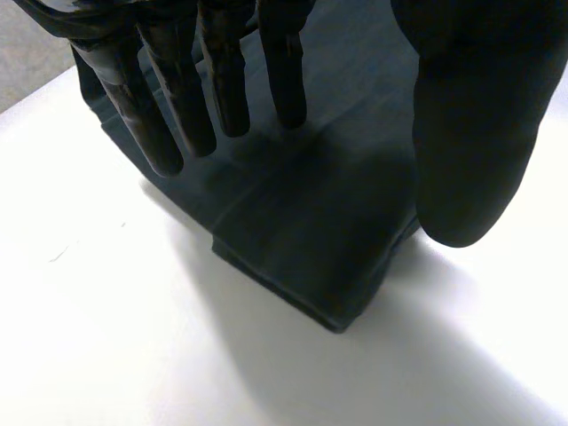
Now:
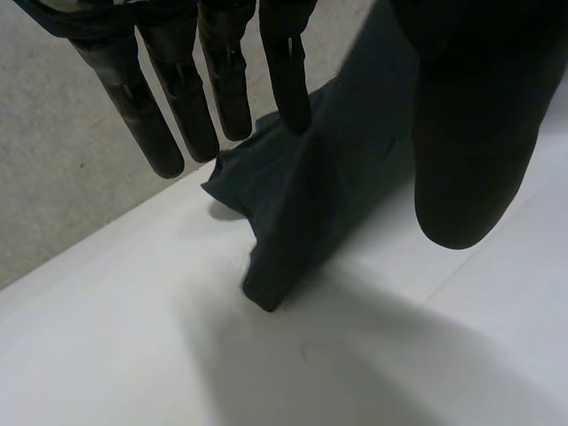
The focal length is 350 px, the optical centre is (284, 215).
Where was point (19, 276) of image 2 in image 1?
out of view
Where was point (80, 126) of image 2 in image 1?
out of view
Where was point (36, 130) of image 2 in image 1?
out of view
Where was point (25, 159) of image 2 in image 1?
out of view
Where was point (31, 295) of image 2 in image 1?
[17, 122]
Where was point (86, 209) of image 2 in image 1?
[45, 54]
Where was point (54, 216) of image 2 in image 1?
[16, 58]
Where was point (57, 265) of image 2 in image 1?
[31, 102]
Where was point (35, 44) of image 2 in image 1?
out of view
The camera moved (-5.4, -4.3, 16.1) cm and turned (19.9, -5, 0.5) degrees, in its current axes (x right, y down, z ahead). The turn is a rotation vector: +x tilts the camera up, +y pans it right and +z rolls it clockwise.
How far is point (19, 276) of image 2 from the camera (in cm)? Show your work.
Match in image 1: out of view, so can't triangulate
Estimated depth ≈ 54.0 cm
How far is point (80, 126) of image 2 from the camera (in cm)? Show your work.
Match in image 1: out of view, so can't triangulate
Estimated depth ≈ 53.9 cm
